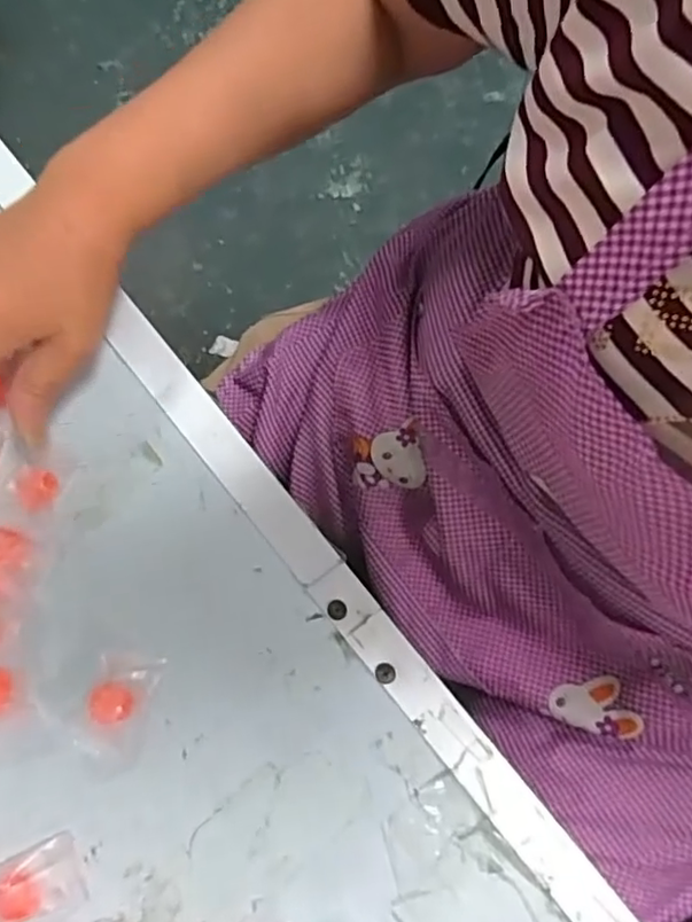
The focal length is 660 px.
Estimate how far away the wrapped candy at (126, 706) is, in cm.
32.7
